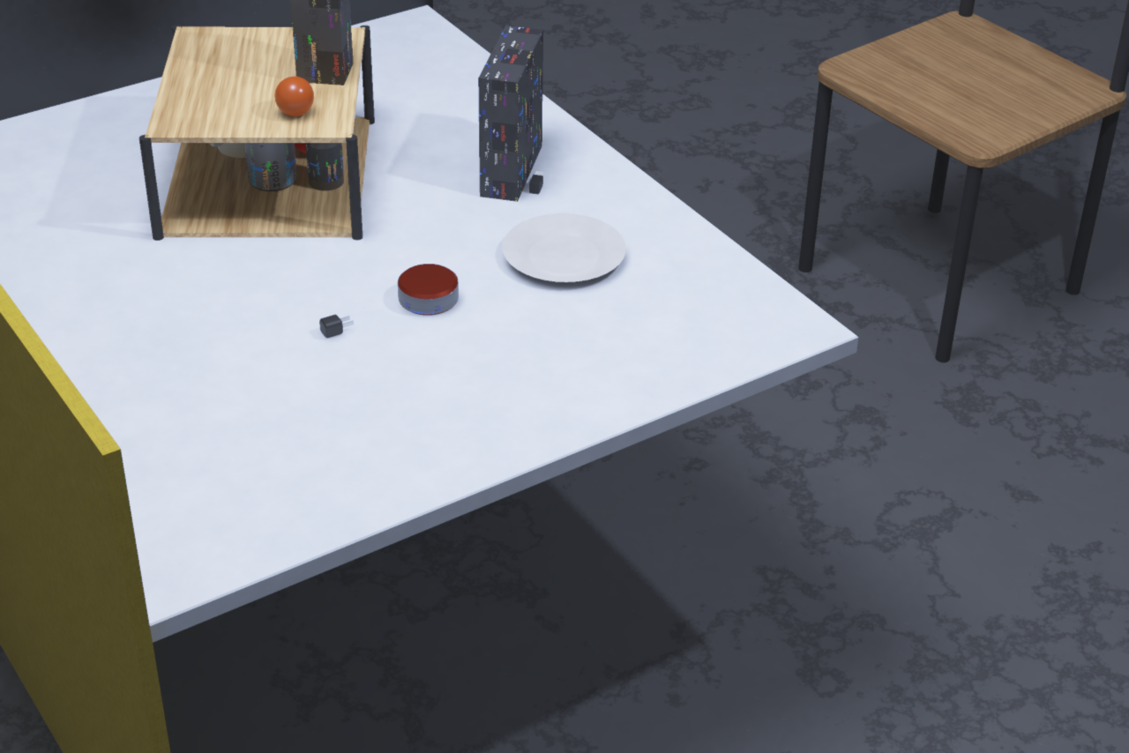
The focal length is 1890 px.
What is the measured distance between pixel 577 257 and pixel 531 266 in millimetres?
75

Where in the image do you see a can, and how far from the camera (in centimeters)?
(428, 289), 262.1 centimeters

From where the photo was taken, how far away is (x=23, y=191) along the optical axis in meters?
2.87

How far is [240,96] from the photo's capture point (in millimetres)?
2772

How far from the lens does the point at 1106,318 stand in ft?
12.28

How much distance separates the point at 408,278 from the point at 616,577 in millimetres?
743

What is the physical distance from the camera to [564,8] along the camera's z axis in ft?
15.68

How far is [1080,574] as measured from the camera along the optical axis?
3.15 metres

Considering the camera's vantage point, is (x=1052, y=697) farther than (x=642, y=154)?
No

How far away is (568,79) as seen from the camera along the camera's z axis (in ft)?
14.71

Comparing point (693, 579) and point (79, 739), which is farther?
point (693, 579)

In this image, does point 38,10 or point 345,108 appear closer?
point 345,108

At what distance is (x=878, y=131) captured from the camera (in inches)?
169.78

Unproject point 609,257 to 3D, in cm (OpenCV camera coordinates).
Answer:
(6.4, -17.1, 273.5)

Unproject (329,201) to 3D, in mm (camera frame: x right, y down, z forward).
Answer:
(-354, -263, 2847)

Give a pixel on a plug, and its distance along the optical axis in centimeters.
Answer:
(536,182), 288.0 centimeters

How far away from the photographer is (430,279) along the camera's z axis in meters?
2.64

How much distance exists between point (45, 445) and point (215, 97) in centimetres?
75.9

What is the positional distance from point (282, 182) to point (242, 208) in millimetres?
77
